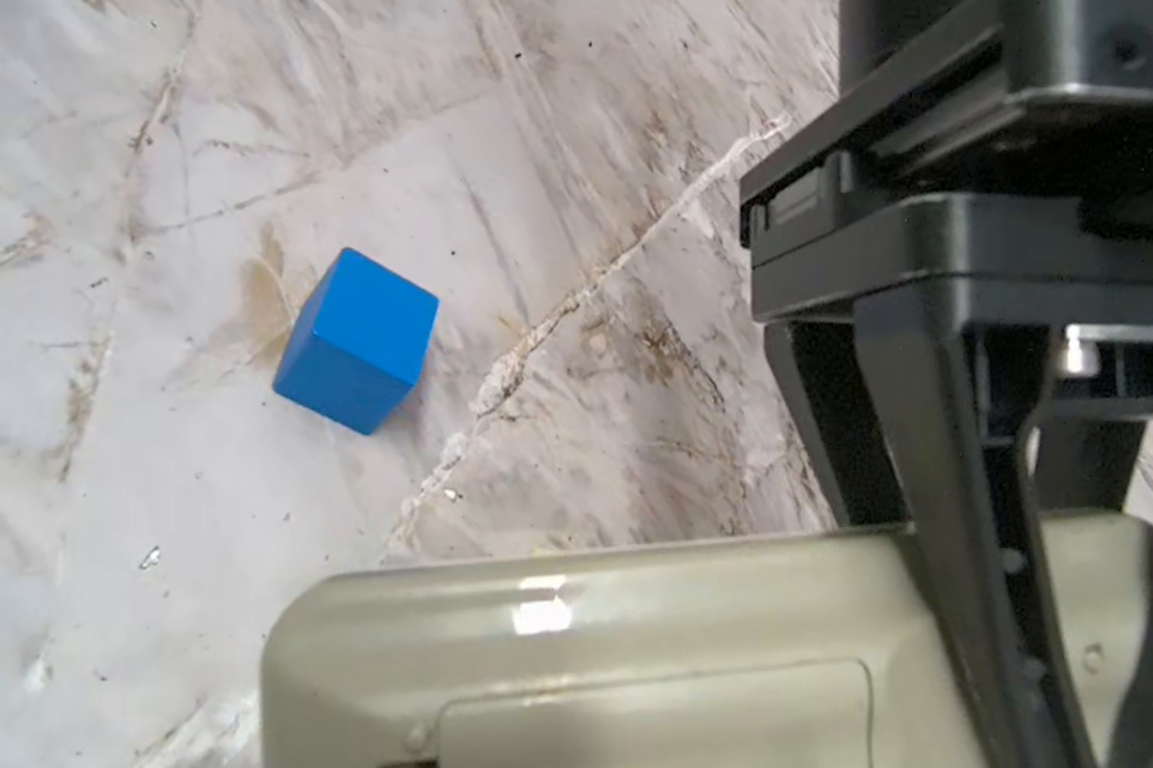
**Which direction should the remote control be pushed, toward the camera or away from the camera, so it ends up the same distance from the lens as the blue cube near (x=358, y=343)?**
away from the camera

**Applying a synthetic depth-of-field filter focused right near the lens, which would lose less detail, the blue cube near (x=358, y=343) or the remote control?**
the remote control

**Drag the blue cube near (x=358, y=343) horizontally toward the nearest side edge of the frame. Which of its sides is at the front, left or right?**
left

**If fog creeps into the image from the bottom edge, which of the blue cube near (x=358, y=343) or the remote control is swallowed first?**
the remote control

